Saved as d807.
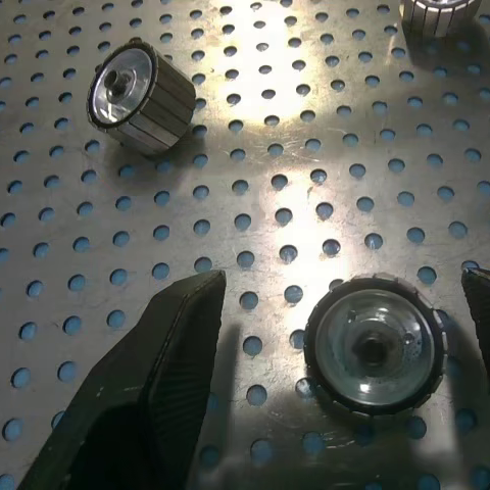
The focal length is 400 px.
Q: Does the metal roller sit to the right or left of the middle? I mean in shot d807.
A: left
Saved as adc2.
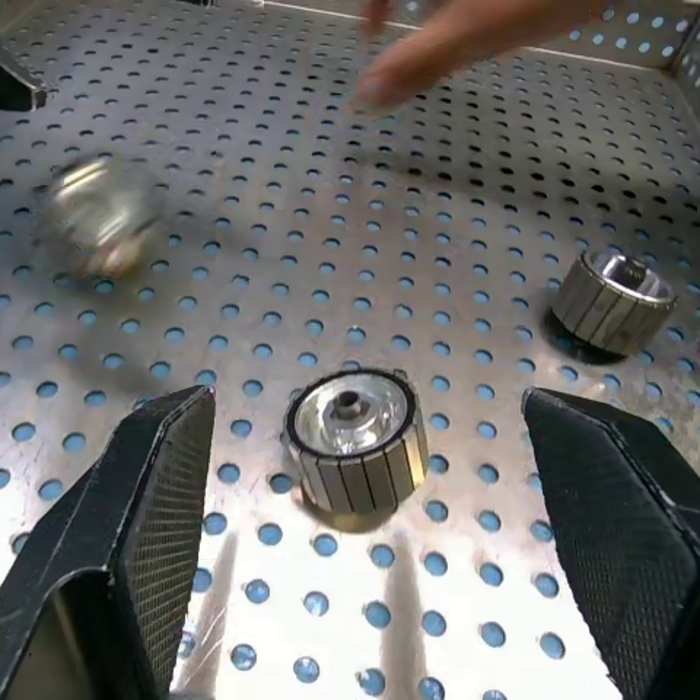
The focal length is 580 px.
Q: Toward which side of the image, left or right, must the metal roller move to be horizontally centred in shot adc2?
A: left
